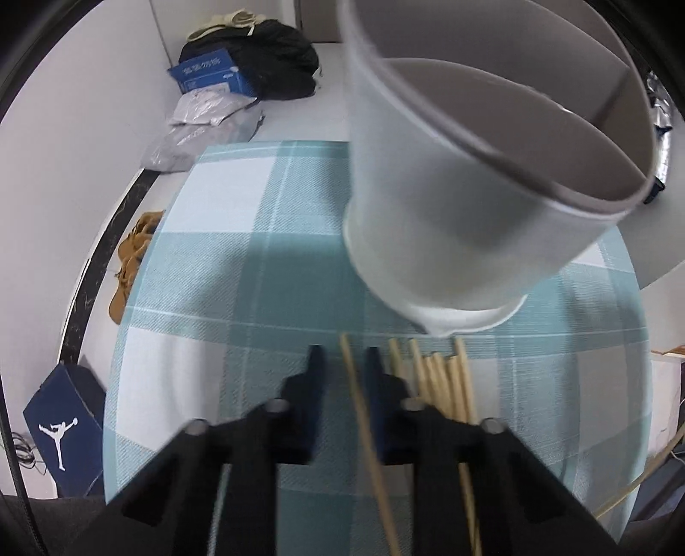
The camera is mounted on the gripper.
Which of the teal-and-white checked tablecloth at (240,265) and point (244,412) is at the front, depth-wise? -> point (244,412)
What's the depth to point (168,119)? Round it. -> 72cm
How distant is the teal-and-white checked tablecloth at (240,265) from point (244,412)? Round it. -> 8cm
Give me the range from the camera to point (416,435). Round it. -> 7cm
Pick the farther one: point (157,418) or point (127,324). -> point (127,324)
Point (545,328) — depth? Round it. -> 13cm
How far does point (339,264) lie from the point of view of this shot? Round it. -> 15cm
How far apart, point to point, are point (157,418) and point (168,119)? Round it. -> 115cm
